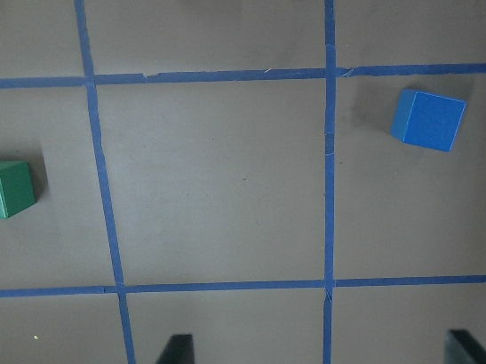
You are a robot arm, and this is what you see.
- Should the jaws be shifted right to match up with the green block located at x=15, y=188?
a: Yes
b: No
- b
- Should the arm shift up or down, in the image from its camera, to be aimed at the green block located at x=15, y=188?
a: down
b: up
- b
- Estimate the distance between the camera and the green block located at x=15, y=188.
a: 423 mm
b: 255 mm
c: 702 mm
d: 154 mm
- a
